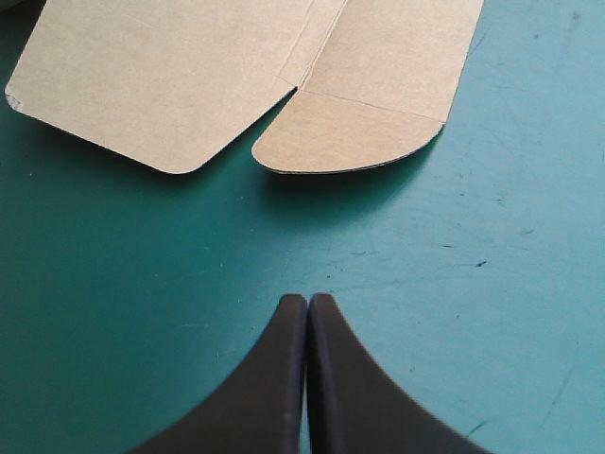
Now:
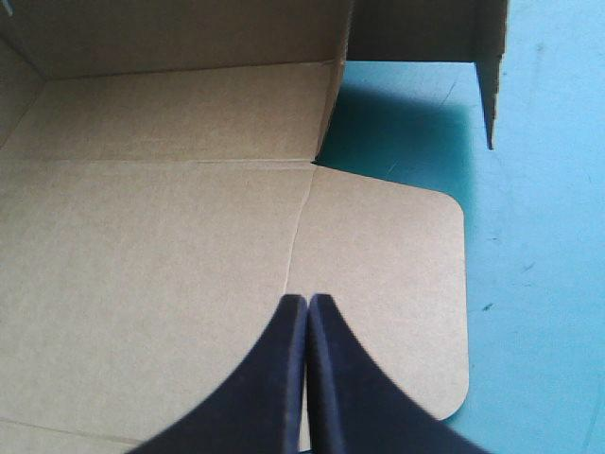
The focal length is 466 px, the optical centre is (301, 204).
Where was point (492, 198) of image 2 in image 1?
[503, 159]
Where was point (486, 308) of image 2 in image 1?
[480, 265]
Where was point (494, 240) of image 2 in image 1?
[499, 201]
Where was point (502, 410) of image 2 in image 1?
[479, 360]
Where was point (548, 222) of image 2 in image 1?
[555, 192]
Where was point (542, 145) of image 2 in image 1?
[562, 114]
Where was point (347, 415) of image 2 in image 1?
on the gripper
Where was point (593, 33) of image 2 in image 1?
out of view
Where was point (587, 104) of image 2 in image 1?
out of view
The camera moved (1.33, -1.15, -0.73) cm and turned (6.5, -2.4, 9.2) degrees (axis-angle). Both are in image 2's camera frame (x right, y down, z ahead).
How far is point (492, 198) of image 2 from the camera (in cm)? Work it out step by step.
Match in image 1: (503, 159)
Lens distortion: small
With the camera's turn undone = (503, 159) rotated by (-6.5, 2.4, -9.2) degrees = (519, 178)
Parallax in x = 519 − 492 = 27 px
Pixels from centre = 519 − 301 = 218 px
Depth = (focal length × move right − pixels from centre × move ahead) / parallax = (466 × 1.33 − 218 × (-0.73)) / 27 = (619.78 − (-159.14)) / 27 = 778.92 / 27 = 28.8 cm
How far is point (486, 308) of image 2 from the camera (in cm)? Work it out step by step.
Match in image 1: (480, 265)
Lens distortion: small
With the camera's turn undone = (480, 265) rotated by (-6.5, 2.4, -9.2) degrees = (518, 289)
Parallax in x = 518 − 486 = 32 px
Pixels from centre = 518 − 301 = 217 px
Depth = (focal length × move right − pixels from centre × move ahead) / parallax = (466 × 1.33 − 217 × (-0.73)) / 32 = (619.78 − (-158.41)) / 32 = 778.19 / 32 = 24.3 cm
